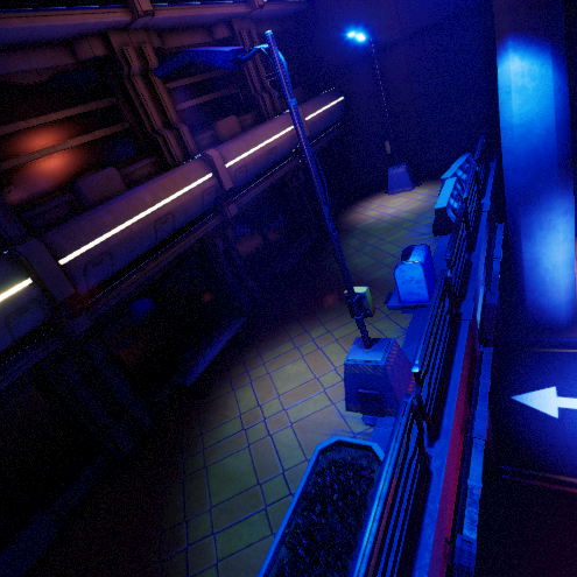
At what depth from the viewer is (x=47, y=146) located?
7041 mm

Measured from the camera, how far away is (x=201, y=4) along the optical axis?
31.8 ft

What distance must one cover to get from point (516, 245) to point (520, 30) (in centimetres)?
591

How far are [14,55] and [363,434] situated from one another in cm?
914

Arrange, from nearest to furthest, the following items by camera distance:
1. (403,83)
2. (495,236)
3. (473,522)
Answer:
1. (473,522)
2. (495,236)
3. (403,83)

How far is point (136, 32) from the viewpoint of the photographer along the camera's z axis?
8.45 m

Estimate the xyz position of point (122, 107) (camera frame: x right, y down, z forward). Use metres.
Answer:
(-3.84, -4.15, 8.42)

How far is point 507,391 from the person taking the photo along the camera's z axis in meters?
11.5

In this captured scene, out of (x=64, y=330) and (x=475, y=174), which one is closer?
(x=64, y=330)

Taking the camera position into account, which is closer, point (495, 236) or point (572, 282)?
point (495, 236)

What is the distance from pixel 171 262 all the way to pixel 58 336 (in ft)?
12.0

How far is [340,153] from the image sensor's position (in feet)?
58.5

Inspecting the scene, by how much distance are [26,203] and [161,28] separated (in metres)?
5.85

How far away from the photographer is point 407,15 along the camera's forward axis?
14313 millimetres

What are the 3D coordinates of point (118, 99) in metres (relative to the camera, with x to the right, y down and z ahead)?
(-3.91, -4.30, 8.35)

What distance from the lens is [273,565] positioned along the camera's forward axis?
13.8ft

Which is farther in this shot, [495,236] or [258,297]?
[258,297]

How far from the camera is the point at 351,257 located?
40.9ft

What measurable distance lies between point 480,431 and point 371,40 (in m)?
14.2

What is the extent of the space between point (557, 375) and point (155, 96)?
1343cm

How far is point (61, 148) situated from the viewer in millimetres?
7202

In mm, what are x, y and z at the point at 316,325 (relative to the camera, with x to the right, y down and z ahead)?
(675, 967, 9593)

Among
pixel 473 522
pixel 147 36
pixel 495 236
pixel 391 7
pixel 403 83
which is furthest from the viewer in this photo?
pixel 403 83
